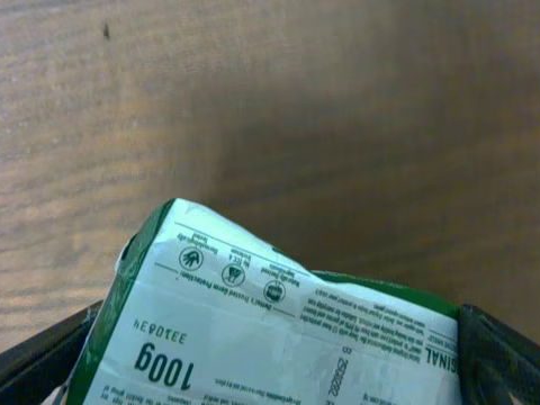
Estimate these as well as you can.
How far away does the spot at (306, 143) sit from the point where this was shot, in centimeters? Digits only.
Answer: 11.5
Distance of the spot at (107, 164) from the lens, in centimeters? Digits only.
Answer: 12.5
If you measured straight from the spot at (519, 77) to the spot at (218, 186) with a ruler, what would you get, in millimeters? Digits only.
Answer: 98
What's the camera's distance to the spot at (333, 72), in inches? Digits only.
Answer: 4.5
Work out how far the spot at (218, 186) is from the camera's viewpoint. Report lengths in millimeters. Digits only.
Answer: 118
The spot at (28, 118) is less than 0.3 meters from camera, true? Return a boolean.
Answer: True
